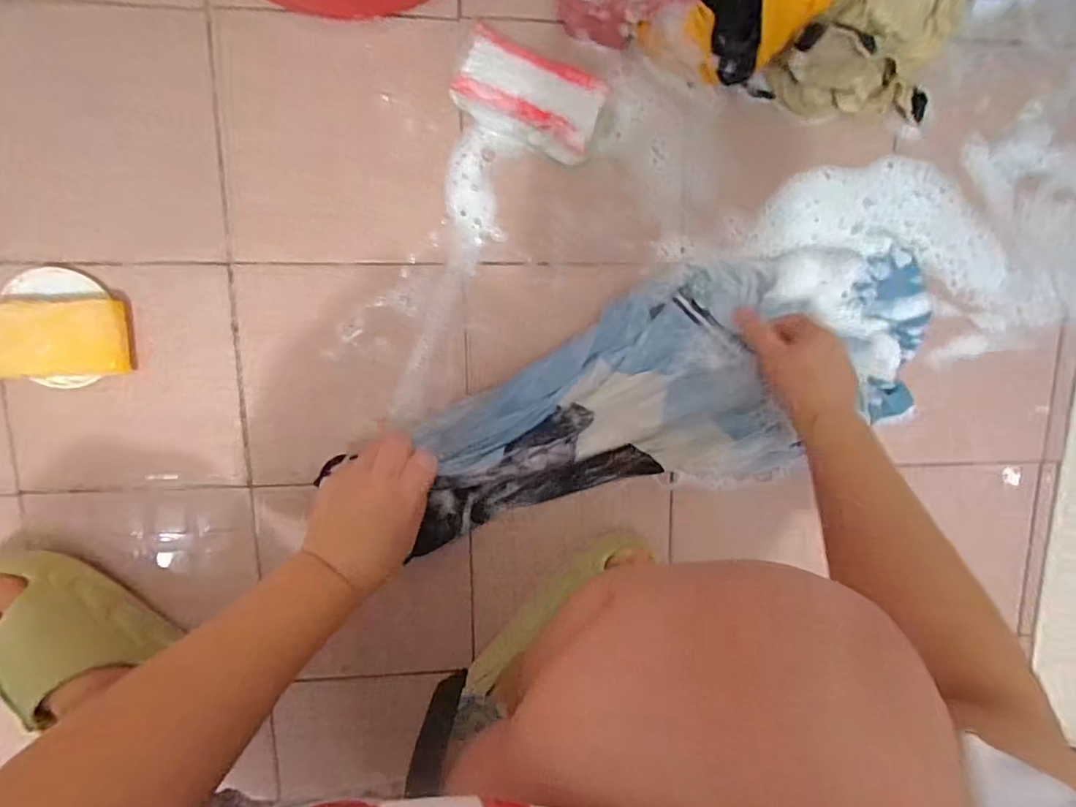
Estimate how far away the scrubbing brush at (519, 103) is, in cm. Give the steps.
Opposite edges: (458, 66), (595, 128)
Real size across the view: about 12.8 cm
Size in the image = sqrt((595 - 458)^2 + (128 - 66)^2) = 150 px
Focal length: about 530 px
Distance = focal length * real size / size in the image = 530 * 12.8 / 150 = 45.2 cm
